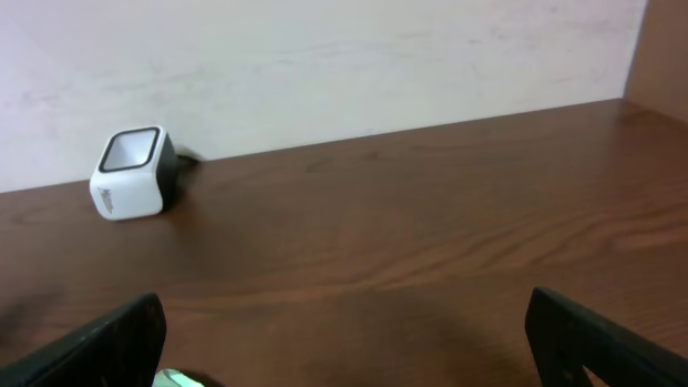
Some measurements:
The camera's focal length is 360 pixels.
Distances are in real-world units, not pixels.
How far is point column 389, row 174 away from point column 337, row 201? 8.6 cm
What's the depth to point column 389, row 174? 48.5 cm
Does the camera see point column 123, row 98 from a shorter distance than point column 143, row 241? no
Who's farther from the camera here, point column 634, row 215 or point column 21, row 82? point column 21, row 82
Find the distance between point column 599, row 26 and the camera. 54.9 cm
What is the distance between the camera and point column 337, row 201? 44.6 cm
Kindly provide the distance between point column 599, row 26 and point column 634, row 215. 35.2 cm
